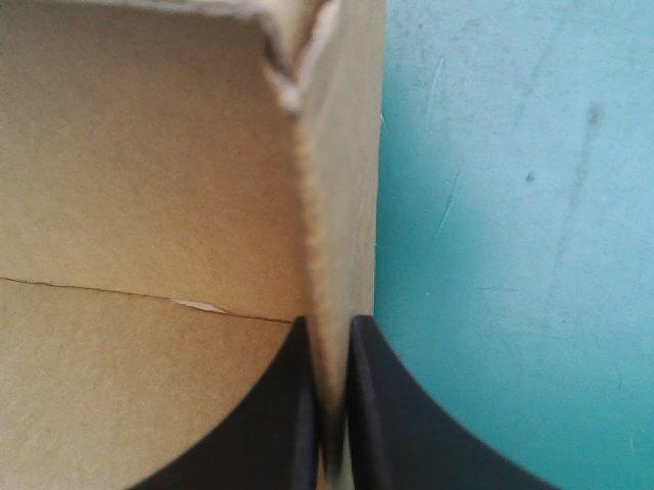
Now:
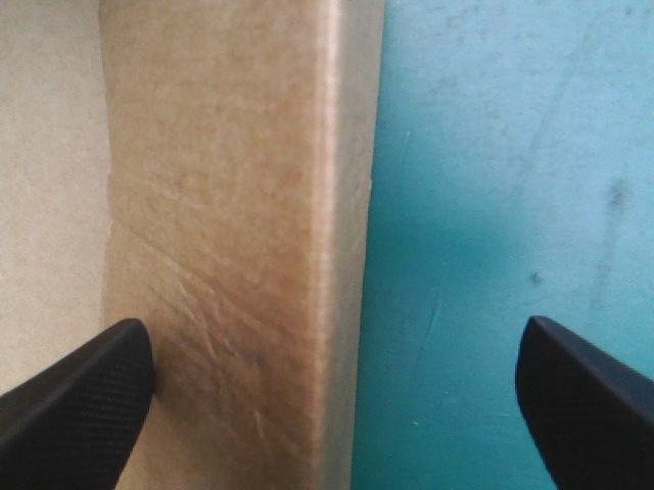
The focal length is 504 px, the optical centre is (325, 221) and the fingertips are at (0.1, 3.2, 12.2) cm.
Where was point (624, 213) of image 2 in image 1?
[599, 129]
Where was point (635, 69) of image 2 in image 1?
[612, 21]
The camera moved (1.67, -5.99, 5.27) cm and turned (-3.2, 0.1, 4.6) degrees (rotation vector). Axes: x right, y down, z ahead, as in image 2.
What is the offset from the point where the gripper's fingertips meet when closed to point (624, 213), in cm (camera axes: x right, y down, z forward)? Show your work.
Match in image 1: (599, 129)
Lens distortion: small
With the camera's turn undone = (599, 129) rotated by (3.2, -0.1, -4.6) degrees = (592, 78)
Parallax in y = 78 - 213 = -135 px
Pixels from centre = 78 - 221 = -143 px
Depth = (focal length × move down - pixels from centre × move ahead) / parallax = (504 × (-5.99) - (-143) × 5.27) / (-135) = (-3018.96 - (-753.61)) / (-135) = -2265.35 / (-135) = 16.8 cm
Right of the camera = (x - centre x) × depth / focal length = (624 - 325) × 16.8 / 504 = 10.0 cm
Down from the camera = (y - centre y) × depth / focal length = (213 - 221) × 16.8 / 504 = -0.3 cm
From the fingertips = (right, down, depth) - fingertips = (10.0, -0.3, 16.8) - (0.1, 3.2, 12.2) = (9.9, -3.5, 4.6) cm
Between the fingers? no
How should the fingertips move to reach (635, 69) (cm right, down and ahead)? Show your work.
Match in image 1: (612, 21)
Lens distortion: small
With the camera's turn undone = (612, 21) rotated by (3.2, -0.1, -4.6) degrees = (600, -35)
Parallax in y = -35 - 69 = -104 px
Pixels from centre = -35 - 221 = -256 px
Depth = (focal length × move down - pixels from centre × move ahead) / parallax = (504 × (-5.99) - (-256) × 5.27) / (-104) = (-3018.96 - (-1349.12)) / (-104) = -1669.84 / (-104) = 16.1 cm
Right of the camera = (x - centre x) × depth / focal length = (635 - 325) × 16.1 / 504 = 9.9 cm
Down from the camera = (y - centre y) × depth / focal length = (69 - 221) × 16.1 / 504 = -4.9 cm
From the fingertips = (right, down, depth) - fingertips = (9.9, -4.9, 16.1) - (0.1, 3.2, 12.2) = (9.8, -8.1, 3.9) cm
Between the fingers? no
